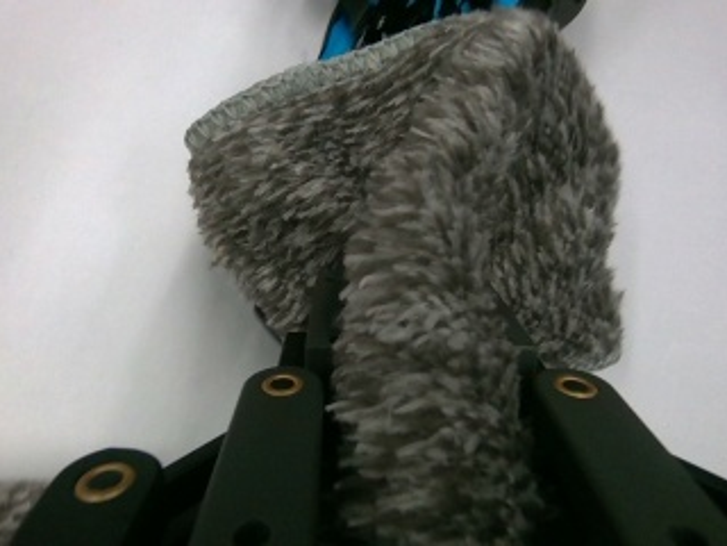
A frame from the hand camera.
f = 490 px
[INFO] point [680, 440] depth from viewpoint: 4.7 inches
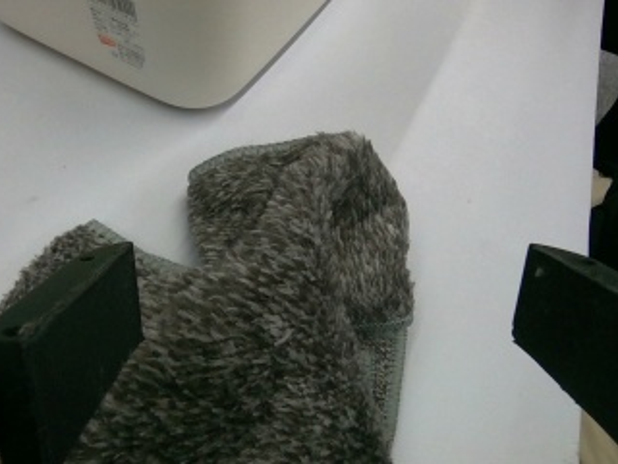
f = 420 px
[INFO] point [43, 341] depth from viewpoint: 2.3 inches
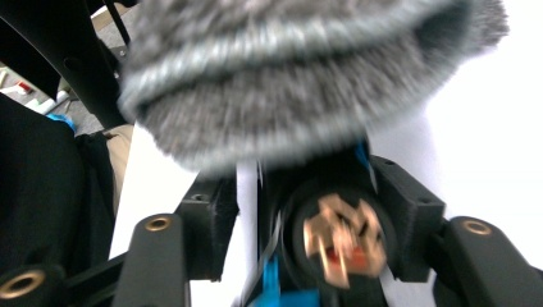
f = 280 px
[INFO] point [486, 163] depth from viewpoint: 5.0 inches
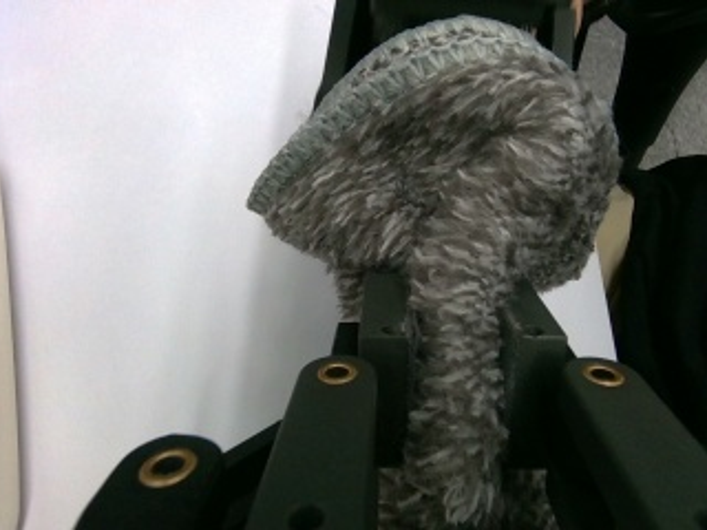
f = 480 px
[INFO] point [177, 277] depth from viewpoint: 11.4 inches
